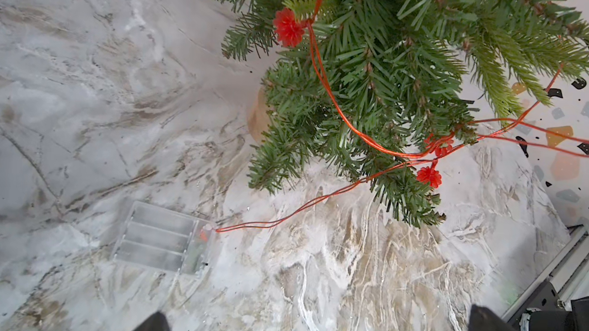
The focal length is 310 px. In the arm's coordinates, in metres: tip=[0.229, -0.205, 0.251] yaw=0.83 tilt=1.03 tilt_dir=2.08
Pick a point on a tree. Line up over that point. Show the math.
Tree: at (442, 2)
Going straight down, the gripper lands at: (203, 323)
Offset right in the image ≈ 0.045 m
Offset up in the image ≈ 0.123 m
Image right, in the arm's axes = (cos(yaw), sin(yaw)) = (cos(0.83), sin(0.83)) = (0.675, 0.738)
Image up, in the arm's axes = (-sin(yaw), cos(yaw)) = (-0.738, 0.675)
Move = offset right · image right + offset up · image up = 0.045 · (0.675, 0.738) + 0.123 · (-0.738, 0.675) = (-0.060, 0.116) m
Target = tip + move = (0.229, -0.205) + (-0.060, 0.116) = (0.169, -0.089) m
Length of the move = √((-0.060)² + 0.116²) = 0.131 m
Lined up before moving (within 0.02 m)? 0.131 ≥ 0.02, so no
